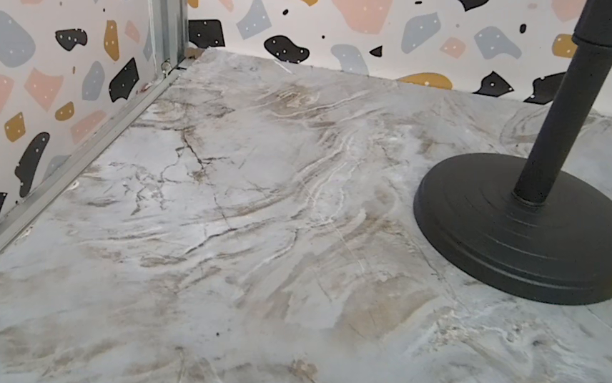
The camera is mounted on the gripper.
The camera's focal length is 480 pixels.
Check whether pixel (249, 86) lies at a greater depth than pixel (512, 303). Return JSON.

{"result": true}

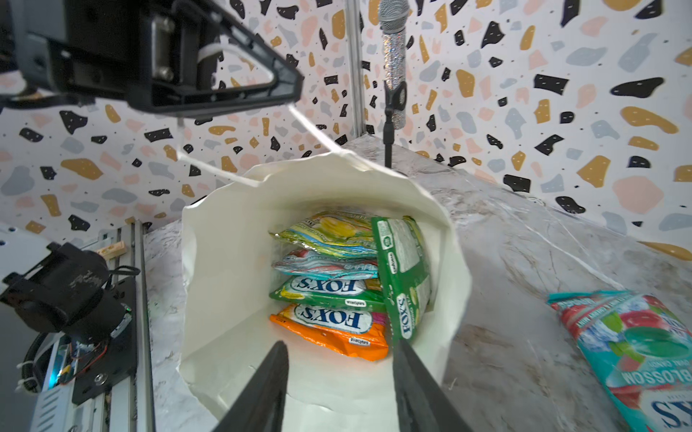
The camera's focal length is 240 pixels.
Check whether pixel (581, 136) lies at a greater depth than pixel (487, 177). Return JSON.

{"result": false}

